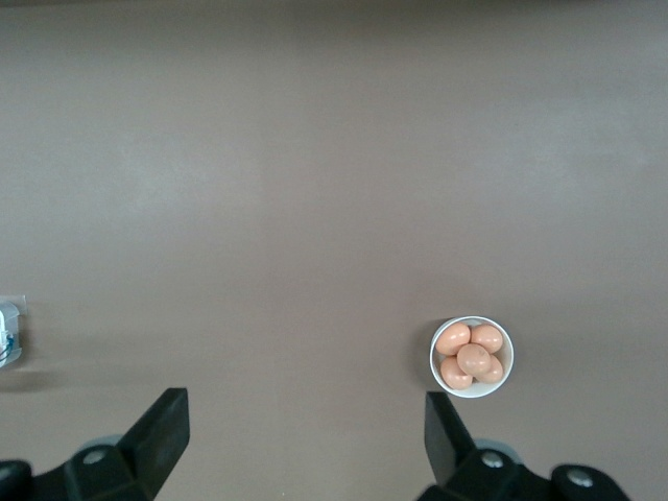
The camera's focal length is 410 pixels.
Along the approach direction, how far must the gripper still advance to reach the egg at column 455, row 336? Use a full sentence. Answer: The approach depth from the fingertips to the egg at column 455, row 336 is about 0.394 m.
how far sideways is the egg at column 455, row 336 from the tool tip
Use a full sentence. Answer: For the fingers to line up with the egg at column 455, row 336, the hand should shift 0.183 m to the right.
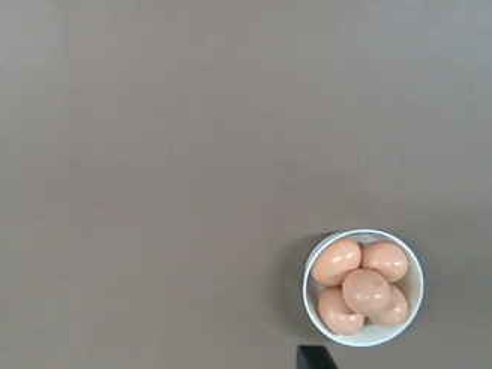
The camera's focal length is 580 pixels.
Along the approach direction, how far must the gripper still advance to reach the egg at column 339, row 258? Use a full sentence. Answer: The approach depth from the fingertips to the egg at column 339, row 258 is about 0.393 m.
how far sideways is the egg at column 339, row 258 from the tool tip
Use a full sentence. Answer: For the fingers to line up with the egg at column 339, row 258, the hand should shift 0.182 m to the right.
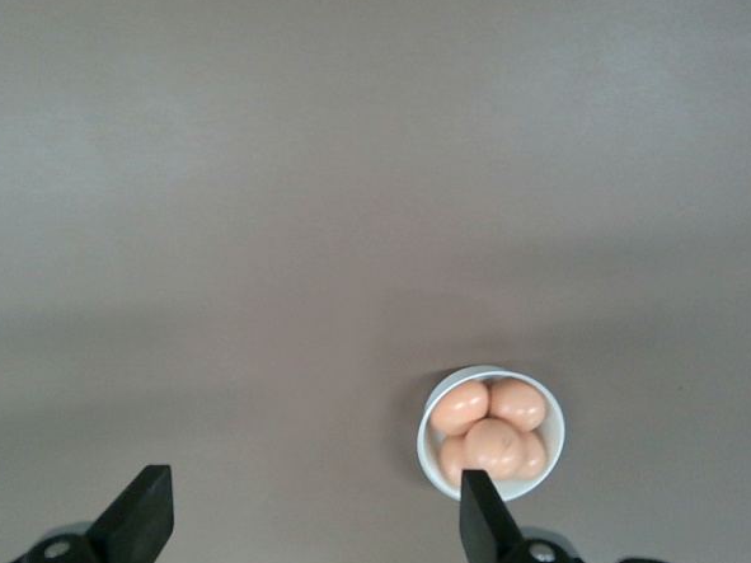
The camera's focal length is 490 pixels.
Along the approach direction, how far must the gripper still advance to reach the white bowl at column 550, row 430? Use a full sentence. Answer: The approach depth from the fingertips to the white bowl at column 550, row 430 is about 0.236 m.
how far sideways is the egg at column 464, row 406 from the tool tip
Use a full sentence. Answer: For the fingers to line up with the egg at column 464, row 406, the hand should shift 0.103 m to the right.
